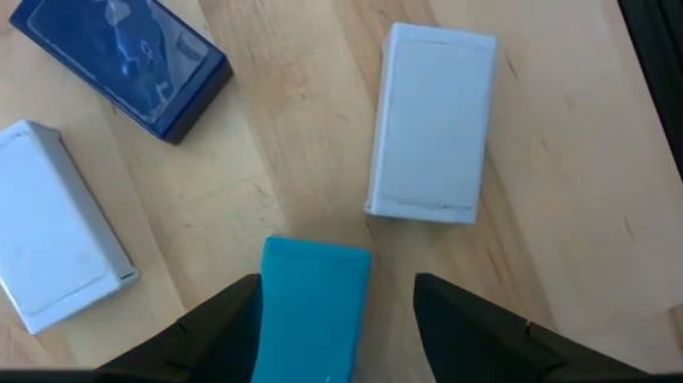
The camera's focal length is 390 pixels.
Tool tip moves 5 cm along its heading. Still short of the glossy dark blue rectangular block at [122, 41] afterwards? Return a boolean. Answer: false
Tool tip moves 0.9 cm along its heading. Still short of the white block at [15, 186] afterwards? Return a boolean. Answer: true
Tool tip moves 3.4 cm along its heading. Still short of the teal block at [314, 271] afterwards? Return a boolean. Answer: false
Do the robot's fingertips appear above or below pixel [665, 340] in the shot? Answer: above
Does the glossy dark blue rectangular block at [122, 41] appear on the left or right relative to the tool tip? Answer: left
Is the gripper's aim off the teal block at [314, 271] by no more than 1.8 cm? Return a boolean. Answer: true
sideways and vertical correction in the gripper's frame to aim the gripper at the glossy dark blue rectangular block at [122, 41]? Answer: left 6.8 cm / up 6.7 cm
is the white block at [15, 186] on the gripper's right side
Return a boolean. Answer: false
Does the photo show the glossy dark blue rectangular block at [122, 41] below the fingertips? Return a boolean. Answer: false
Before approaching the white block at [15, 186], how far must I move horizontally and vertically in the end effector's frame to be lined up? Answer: left 10.3 cm / up 2.3 cm
